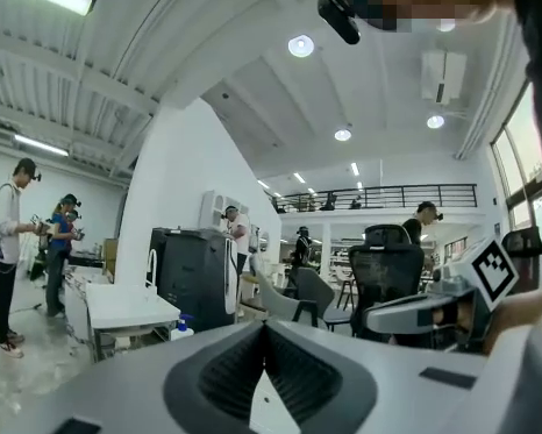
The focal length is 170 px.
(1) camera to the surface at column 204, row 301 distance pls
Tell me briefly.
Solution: Maybe 125.7 cm.
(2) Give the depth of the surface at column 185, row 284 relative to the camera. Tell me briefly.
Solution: Estimated at 131.0 cm.
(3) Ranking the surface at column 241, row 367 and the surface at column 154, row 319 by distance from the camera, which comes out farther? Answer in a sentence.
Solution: I'd go with the surface at column 154, row 319.
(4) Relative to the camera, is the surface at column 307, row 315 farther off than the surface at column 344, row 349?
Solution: Yes.
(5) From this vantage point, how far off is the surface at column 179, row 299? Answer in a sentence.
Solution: The depth is 128.2 cm.
